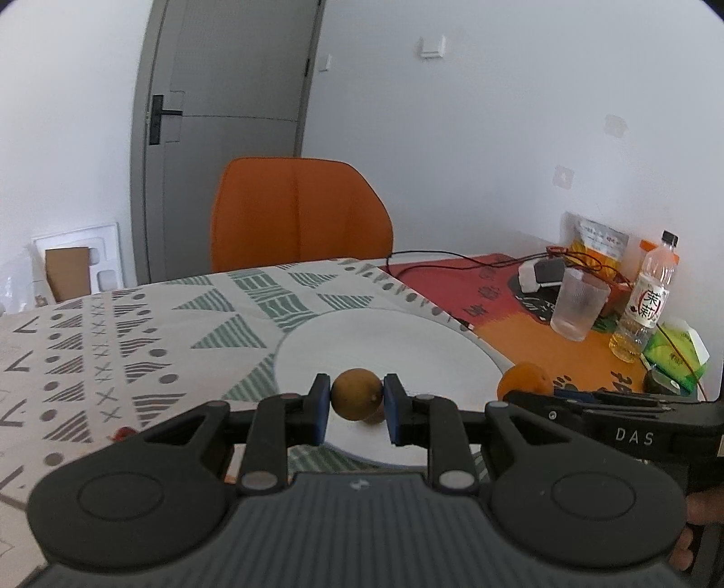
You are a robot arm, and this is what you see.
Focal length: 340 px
Q: Tell me if the spot at (542,42) is farther away than the spot at (330,39).
A: no
Q: Can you tell if the spot at (565,319) is closer to the camera than the spot at (151,338)?
A: no
Q: Relative to the camera, is the spot at (394,240) farther off than the spot at (103,383)?
A: yes
Q: I want to know how far the spot at (557,546) is from the camera. (Unit: millimetres) No need to be exact.
A: 38
Q: What distance separates the spot at (103,383) from the spot at (151,338), in millimetres? No need to be exact.
A: 79
